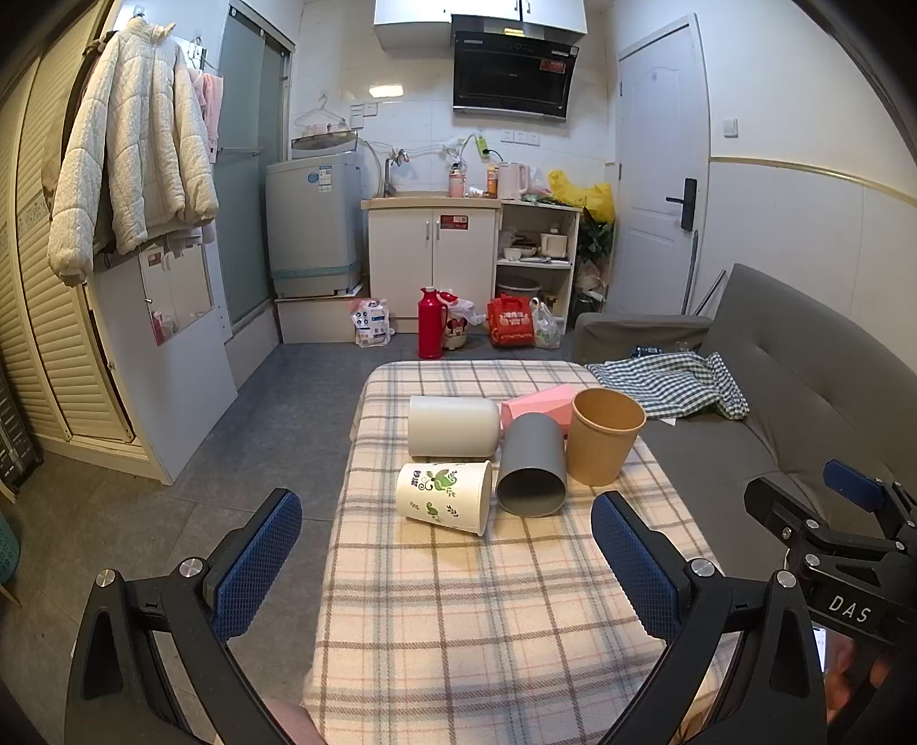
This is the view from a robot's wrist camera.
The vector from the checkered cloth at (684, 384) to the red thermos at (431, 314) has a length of 118.2 cm.
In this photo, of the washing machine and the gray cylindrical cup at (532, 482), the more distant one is the washing machine.
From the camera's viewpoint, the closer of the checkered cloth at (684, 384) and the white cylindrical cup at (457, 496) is the white cylindrical cup.
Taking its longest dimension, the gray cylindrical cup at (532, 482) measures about 11.5 cm.
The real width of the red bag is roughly 24.6 cm.
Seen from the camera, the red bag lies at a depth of 187.3 cm.
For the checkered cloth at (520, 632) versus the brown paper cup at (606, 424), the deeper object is the brown paper cup.
